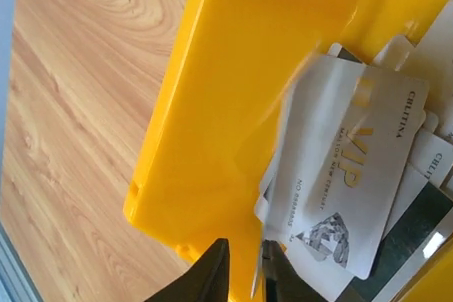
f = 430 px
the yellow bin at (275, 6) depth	0.15 m
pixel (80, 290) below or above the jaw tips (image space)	Below
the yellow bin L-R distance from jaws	Right by 0.01 m
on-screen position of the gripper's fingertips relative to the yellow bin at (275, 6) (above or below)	Below
